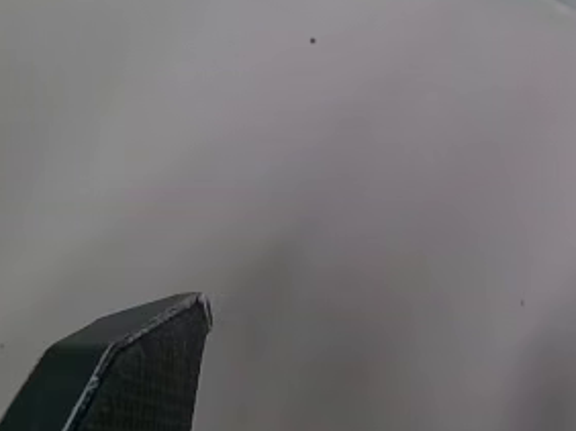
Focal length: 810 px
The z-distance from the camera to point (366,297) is 196 millimetres.
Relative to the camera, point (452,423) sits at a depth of 179 millimetres.
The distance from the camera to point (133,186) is 214 millimetres.
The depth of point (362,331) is 191 millimetres.
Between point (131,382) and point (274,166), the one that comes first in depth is point (131,382).
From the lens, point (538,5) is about 245 millimetres away.
